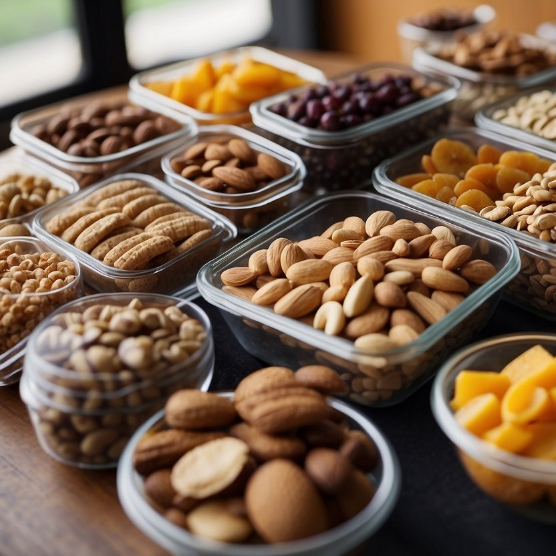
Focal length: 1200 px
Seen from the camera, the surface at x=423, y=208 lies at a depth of 69.9 cm.
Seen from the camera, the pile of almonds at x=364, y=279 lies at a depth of 60.8 cm.
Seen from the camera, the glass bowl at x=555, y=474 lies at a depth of 51.4 cm.
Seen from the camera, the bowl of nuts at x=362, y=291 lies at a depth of 60.3 cm.
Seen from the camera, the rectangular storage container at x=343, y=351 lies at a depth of 58.1 cm.
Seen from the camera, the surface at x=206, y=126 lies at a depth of 82.4 cm.
